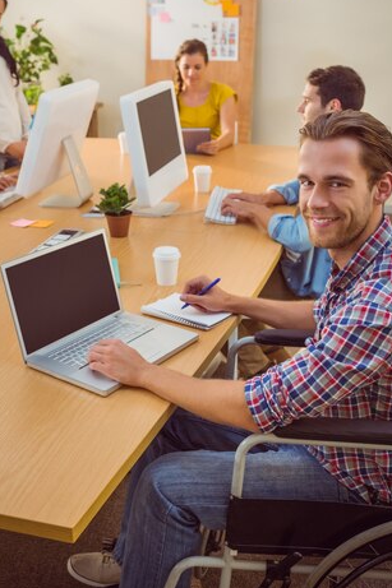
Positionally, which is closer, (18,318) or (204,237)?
(18,318)

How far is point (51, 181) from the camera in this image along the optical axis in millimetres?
2675

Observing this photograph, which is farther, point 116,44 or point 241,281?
point 116,44

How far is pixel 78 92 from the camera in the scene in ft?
8.35

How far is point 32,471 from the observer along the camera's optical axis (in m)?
1.25

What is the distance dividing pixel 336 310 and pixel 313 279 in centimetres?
113

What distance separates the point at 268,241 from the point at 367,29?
2989 millimetres

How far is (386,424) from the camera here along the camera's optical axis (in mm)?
1319

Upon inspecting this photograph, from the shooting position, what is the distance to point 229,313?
189cm

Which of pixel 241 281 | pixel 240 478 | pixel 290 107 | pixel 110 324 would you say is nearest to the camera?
pixel 240 478

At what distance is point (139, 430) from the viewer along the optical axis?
54.3 inches

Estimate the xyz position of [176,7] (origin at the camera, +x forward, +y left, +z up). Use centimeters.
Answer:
(506, 13, 200)

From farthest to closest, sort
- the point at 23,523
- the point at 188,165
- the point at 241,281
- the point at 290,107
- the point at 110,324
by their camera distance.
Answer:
1. the point at 290,107
2. the point at 188,165
3. the point at 241,281
4. the point at 110,324
5. the point at 23,523

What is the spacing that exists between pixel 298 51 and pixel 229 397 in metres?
4.06

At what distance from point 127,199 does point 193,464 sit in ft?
3.66

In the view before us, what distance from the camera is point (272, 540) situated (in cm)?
142

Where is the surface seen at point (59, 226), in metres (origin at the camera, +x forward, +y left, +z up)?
(2.55, 0.47, 0.23)

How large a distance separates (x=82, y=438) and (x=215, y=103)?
2803 mm

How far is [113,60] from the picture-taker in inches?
211

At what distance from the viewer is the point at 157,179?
2.58m

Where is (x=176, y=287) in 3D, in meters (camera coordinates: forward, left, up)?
(2.02, 0.05, 0.02)

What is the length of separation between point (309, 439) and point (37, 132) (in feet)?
4.91

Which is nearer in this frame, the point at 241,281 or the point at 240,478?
the point at 240,478
